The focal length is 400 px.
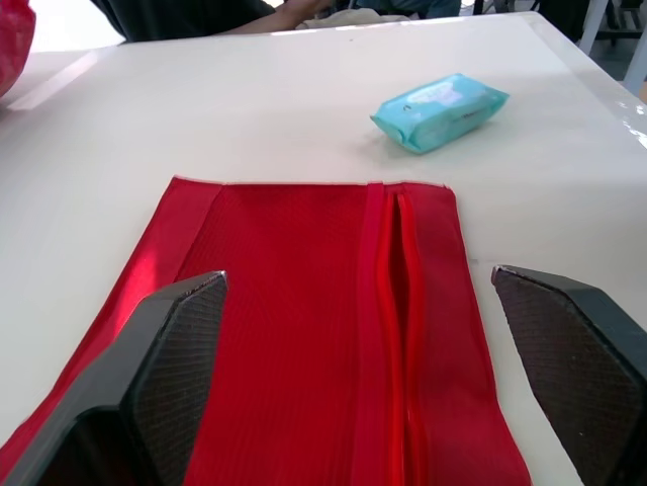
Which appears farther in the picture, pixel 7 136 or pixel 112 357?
pixel 7 136

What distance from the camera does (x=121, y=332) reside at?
68mm

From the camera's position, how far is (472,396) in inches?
5.56

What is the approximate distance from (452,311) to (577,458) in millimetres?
98

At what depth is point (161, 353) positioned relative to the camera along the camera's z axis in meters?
0.064

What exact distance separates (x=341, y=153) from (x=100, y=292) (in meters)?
0.171

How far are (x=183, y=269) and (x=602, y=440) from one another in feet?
0.591

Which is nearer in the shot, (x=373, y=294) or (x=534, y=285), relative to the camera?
(x=534, y=285)

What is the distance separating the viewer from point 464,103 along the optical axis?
269 millimetres

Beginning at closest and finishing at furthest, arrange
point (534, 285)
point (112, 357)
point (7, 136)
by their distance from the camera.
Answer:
point (112, 357) → point (534, 285) → point (7, 136)

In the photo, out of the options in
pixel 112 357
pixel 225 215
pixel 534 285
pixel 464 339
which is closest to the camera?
pixel 112 357

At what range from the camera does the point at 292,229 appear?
0.214 m

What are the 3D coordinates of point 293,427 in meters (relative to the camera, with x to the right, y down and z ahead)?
(-0.011, 0.063, 0.137)

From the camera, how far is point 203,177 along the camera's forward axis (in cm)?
26.8

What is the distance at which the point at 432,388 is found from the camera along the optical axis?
0.142 meters

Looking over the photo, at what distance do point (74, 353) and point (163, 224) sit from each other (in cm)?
8.5

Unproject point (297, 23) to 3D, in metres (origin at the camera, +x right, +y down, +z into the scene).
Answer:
(-0.059, -0.462, 0.823)

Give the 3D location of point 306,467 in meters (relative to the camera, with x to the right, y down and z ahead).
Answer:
(-0.006, 0.071, 0.126)

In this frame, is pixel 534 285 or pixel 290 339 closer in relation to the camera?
pixel 534 285

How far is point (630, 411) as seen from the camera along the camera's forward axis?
0.192 feet

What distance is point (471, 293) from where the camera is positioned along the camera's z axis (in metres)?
0.175

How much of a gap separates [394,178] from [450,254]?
0.253ft
